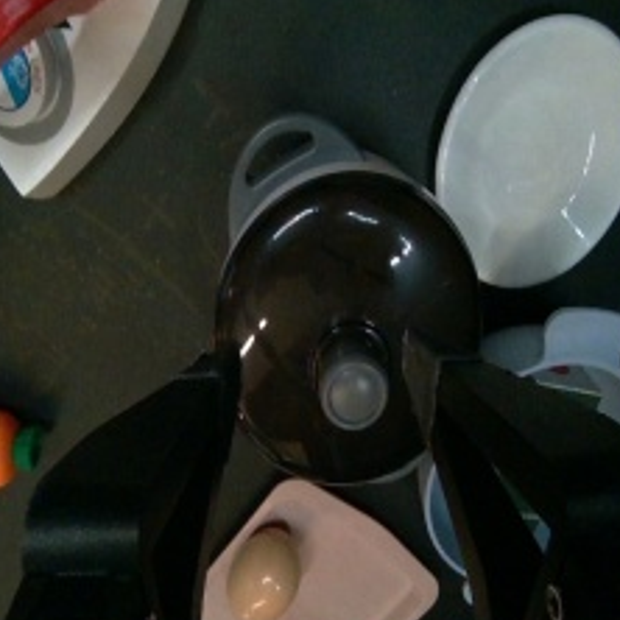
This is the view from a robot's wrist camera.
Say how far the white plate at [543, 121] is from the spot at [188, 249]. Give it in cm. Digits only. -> 18.6
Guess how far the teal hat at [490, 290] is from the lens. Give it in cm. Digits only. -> Not visible.
